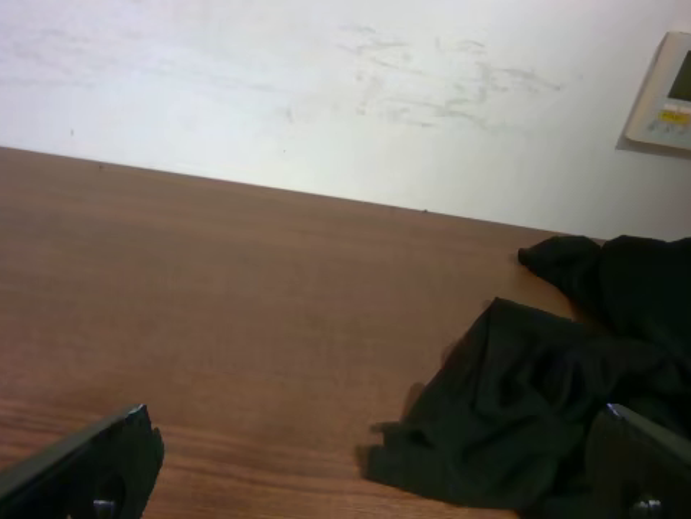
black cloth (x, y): (592, 389)
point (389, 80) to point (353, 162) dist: 0.110m
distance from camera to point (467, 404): 0.321m
